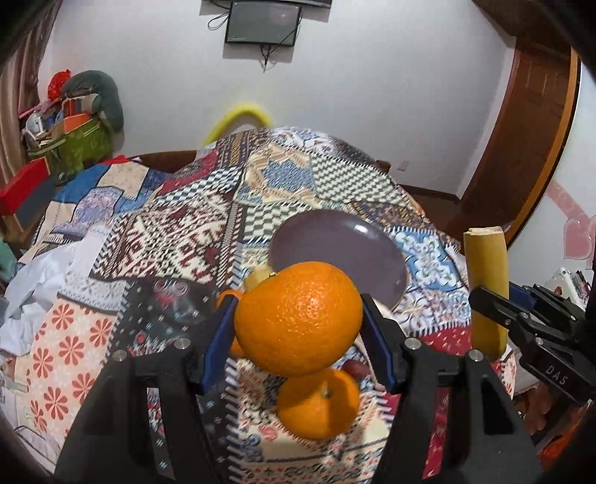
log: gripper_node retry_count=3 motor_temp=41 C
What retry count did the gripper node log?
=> 3 retries
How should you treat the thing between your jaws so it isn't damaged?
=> Grip it firmly but gently, without squeezing.
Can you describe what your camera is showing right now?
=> My gripper is holding an orange above a bed with a patchwork cover, where a dark round plate and more fruit sit, while another gripper on the right holds a yellow, banana-like piece.
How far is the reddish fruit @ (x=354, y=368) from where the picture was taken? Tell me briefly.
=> The reddish fruit @ (x=354, y=368) has a depth from the camera of 19.2cm.
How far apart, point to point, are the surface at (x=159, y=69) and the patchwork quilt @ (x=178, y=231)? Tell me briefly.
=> The estimated distance from the patchwork quilt @ (x=178, y=231) to the surface at (x=159, y=69) is 136.6cm.
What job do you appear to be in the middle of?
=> It looks like I'm picking up pieces of fruit, perhaps to put them on the plate.
